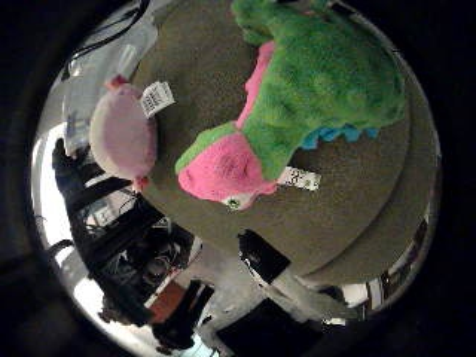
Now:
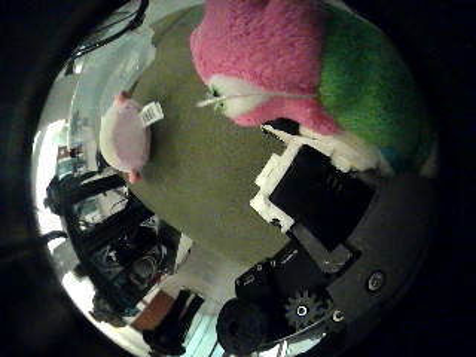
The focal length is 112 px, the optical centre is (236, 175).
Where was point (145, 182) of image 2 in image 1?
[153, 185]
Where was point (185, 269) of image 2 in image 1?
[197, 262]
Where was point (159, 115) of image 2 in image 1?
[168, 99]
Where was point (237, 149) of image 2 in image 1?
hidden
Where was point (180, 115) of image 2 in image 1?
[197, 100]
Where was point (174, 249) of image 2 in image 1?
[187, 247]
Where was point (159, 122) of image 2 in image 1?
[168, 109]
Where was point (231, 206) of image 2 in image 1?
[266, 216]
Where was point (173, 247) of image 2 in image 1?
[186, 246]
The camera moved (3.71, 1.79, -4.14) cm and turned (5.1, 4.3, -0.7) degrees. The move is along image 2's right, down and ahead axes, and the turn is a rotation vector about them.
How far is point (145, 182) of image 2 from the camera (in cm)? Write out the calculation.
Match in image 1: (153, 185)
Lens distortion: too large to triangulate
Depth by eye ≈ 22.1 cm
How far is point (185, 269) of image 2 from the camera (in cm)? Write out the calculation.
Match in image 1: (197, 262)
Lens distortion: too large to triangulate
Depth by eye ≈ 106.2 cm
